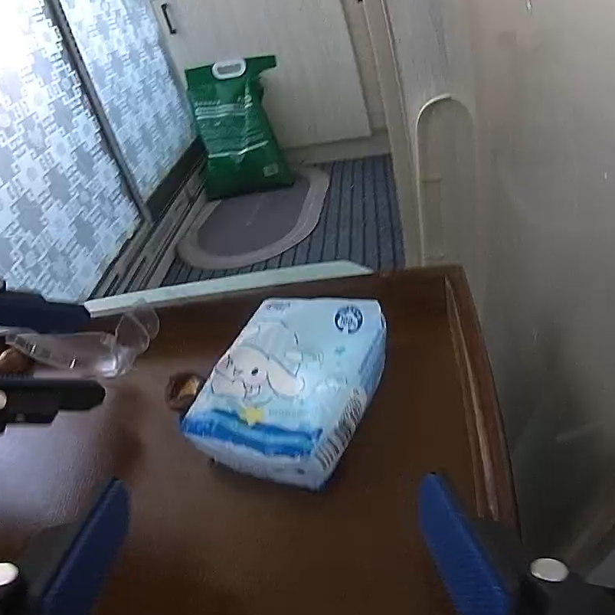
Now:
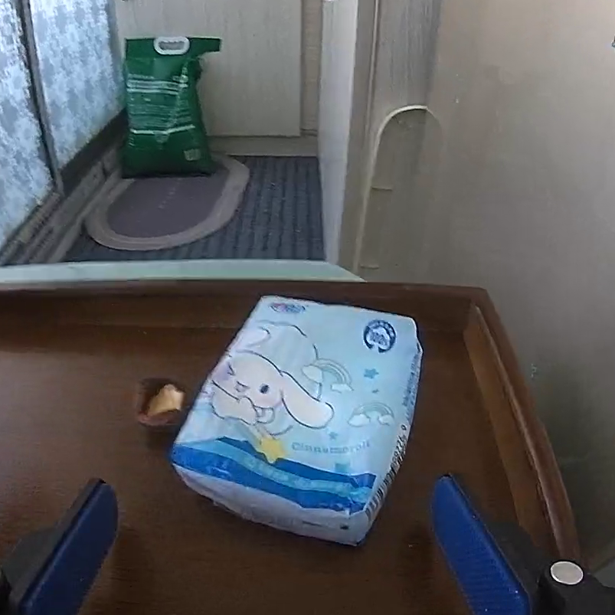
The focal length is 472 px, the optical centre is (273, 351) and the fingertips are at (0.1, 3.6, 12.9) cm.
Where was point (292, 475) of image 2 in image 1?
[264, 434]
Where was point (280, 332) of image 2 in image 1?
[268, 326]
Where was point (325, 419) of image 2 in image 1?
[298, 390]
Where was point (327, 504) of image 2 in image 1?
[285, 453]
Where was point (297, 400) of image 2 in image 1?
[279, 377]
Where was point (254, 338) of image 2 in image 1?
[249, 333]
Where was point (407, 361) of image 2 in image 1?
[371, 338]
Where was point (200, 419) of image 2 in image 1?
[202, 398]
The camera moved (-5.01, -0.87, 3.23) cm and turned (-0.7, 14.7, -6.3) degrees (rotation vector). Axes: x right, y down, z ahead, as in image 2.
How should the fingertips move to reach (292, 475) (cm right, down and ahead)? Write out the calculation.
In image 1: (264, 434)
Lens distortion: small
With the camera's turn undone = (264, 434) rotated by (0.7, -14.7, 6.3) degrees = (131, 423)
Parallax in x = 131 - 292 = -161 px
Pixels from centre = 131 - 273 = -142 px
Depth = (focal length * move right - pixels from centre * move ahead) / parallax = (472 * (-5.01) - (-142) * 3.23) / (-161) = (-2364.72 - (-458.66)) / (-161) = -1906.06 / (-161) = 11.8 cm
Right of the camera = (x - centre x) * depth / focal length = (292 - 273) * 11.8 / 472 = 0.5 cm
Down from the camera = (y - centre y) * depth / focal length = (475 - 351) * 11.8 / 472 = 3.1 cm
From the fingertips = (right, down, depth) - fingertips = (0.5, 3.1, 11.8) - (0.1, 3.6, 12.9) = (0.4, -0.5, -1.1) cm
Between the fingers? yes
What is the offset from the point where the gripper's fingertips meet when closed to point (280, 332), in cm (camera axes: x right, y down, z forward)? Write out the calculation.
In image 1: (268, 326)
Lens distortion: small
With the camera's turn undone = (268, 326) rotated by (0.7, -14.7, 6.3) degrees = (147, 312)
Parallax in x = 147 - 280 = -133 px
Pixels from centre = 147 - 273 = -126 px
Depth = (focal length * move right - pixels from centre * move ahead) / parallax = (472 * (-5.01) - (-126) * 3.23) / (-133) = (-2364.72 - (-406.98)) / (-133) = -1957.74 / (-133) = 14.7 cm
Right of the camera = (x - centre x) * depth / focal length = (280 - 273) * 14.7 / 472 = 0.2 cm
Down from the camera = (y - centre y) * depth / focal length = (332 - 351) * 14.7 / 472 = -0.6 cm
From the fingertips = (right, down, depth) - fingertips = (0.2, -0.6, 14.7) - (0.1, 3.6, 12.9) = (0.1, -4.2, 1.8) cm
Between the fingers? no
